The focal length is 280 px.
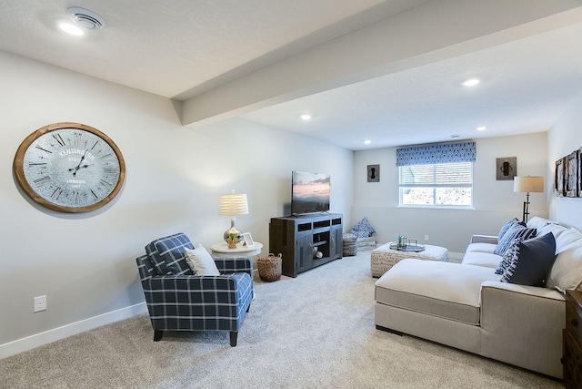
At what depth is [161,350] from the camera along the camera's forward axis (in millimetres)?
2205

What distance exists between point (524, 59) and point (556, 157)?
2.64m

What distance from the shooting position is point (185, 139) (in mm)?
3311

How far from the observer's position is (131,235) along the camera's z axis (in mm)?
2855

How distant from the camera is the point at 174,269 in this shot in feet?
7.85

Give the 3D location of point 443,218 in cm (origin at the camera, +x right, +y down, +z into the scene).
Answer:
(305, 47, 554)

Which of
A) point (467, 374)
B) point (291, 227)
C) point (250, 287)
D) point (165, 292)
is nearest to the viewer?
point (467, 374)

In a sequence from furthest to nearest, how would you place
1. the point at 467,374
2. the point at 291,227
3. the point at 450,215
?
the point at 450,215 > the point at 291,227 > the point at 467,374

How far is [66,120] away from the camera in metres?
2.44

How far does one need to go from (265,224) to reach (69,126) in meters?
2.68

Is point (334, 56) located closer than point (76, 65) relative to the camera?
Yes

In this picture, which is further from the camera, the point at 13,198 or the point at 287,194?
the point at 287,194

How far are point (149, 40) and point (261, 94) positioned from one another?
2.93ft

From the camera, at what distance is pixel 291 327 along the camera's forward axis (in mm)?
2562

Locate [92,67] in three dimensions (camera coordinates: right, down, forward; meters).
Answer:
(-1.72, -1.10, 2.40)

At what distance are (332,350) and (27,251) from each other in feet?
8.50

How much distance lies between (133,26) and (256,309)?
2.67 meters

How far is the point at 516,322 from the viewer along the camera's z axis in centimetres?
192

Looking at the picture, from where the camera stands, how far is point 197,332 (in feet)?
8.19

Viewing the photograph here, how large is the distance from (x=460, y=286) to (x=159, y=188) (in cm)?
308

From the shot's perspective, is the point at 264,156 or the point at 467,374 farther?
the point at 264,156

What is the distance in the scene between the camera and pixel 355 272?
434 centimetres

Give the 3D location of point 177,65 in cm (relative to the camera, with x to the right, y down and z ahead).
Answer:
(-96, -110, 235)
